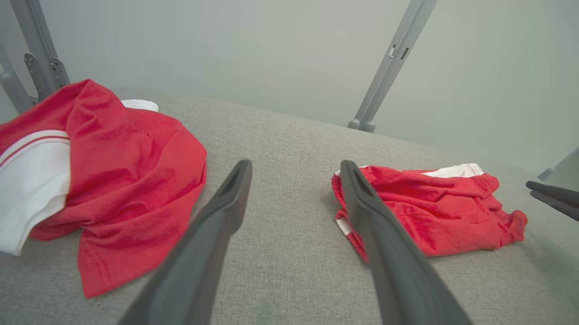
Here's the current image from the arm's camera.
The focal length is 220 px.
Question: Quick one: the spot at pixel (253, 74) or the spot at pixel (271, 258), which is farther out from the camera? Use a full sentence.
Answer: Of the spot at pixel (271, 258) and the spot at pixel (253, 74), the camera is farther from the spot at pixel (253, 74).

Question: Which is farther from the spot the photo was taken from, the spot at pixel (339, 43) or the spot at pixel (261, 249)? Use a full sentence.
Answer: Between the spot at pixel (339, 43) and the spot at pixel (261, 249), the more distant from the lens is the spot at pixel (339, 43).

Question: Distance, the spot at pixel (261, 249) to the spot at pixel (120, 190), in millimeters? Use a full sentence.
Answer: The distance from the spot at pixel (261, 249) to the spot at pixel (120, 190) is 134 mm.

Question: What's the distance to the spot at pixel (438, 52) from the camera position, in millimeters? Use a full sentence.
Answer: Measured from the camera, the spot at pixel (438, 52) is 648 mm away.

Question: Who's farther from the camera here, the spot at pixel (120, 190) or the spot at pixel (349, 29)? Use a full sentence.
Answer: Given the spot at pixel (120, 190) and the spot at pixel (349, 29), the farther one from the lens is the spot at pixel (349, 29).

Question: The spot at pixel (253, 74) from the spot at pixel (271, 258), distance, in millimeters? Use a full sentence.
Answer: The spot at pixel (253, 74) and the spot at pixel (271, 258) are 597 mm apart.

